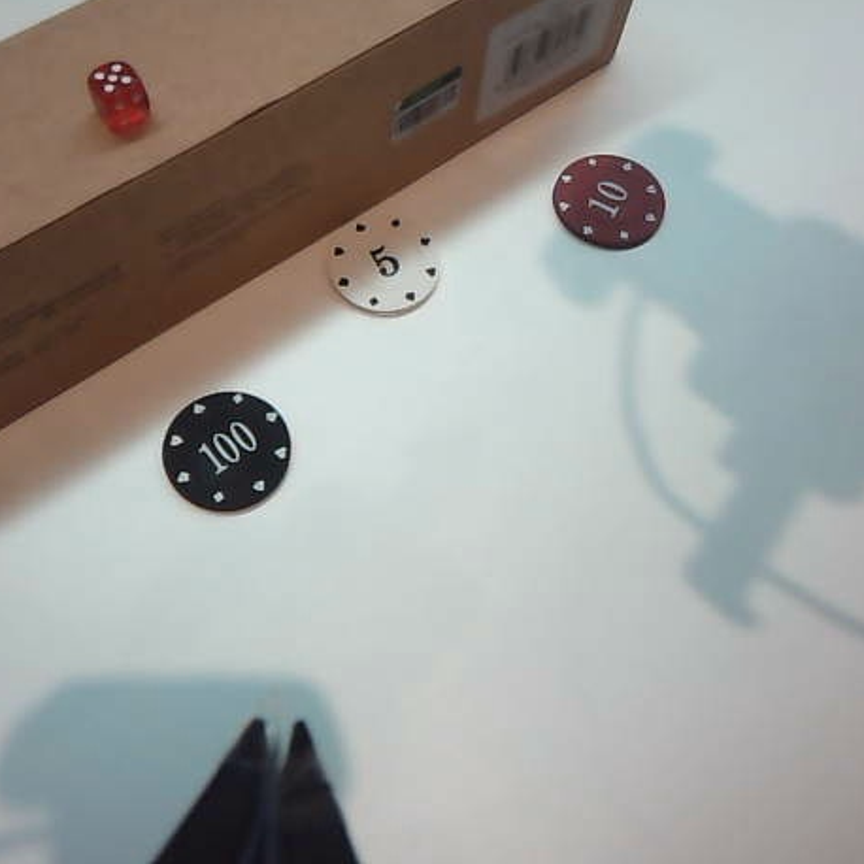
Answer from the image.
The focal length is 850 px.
What about the white chip at [383, 266], within 40 cm of the jaw tips? Return a boolean.
Answer: true
Estimate the gripper-frame move that brings the fingertips to the rectangular box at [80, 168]. Use a full sentence.
Answer: Your fingertips get to the rectangular box if you move the hand 6.3 cm to the left, 2.8 cm up and 15.7 cm forward.
Looking at this frame, how far are the fingertips from the red die? Use a full sentence.
Answer: Measured at the fingertips, my distance to the red die is 17.7 cm.
Can you tell me the distance from the gripper's fingers to the black chip at [225, 449]? Use a full sentence.
Answer: The distance separating the black chip at [225, 449] from the fingertips is 16.8 cm.
Relative to the gripper, how far over to the left or right is the red chip at [606, 202]? Use a full sentence.
Answer: The side offset from the fingertips to the red chip at [606, 202] works out to 9.4 cm to the right.
How far must the end effector move forward until its tips are level with the red chip at [606, 202]? Use a full sentence.
Answer: Along the gripper's pointing direction, the red chip at [606, 202] lies ahead of the fingertips by 23.4 cm.
